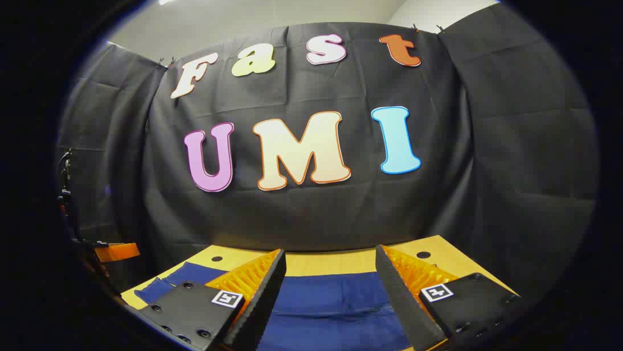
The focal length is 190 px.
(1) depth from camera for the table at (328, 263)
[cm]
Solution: 60.1 cm
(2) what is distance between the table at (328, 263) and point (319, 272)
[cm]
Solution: 6.4 cm
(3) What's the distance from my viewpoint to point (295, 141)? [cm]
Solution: 74.9 cm
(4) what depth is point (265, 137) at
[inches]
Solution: 30.0 in
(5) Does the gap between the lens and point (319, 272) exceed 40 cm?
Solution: yep
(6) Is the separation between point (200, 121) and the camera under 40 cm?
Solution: nope
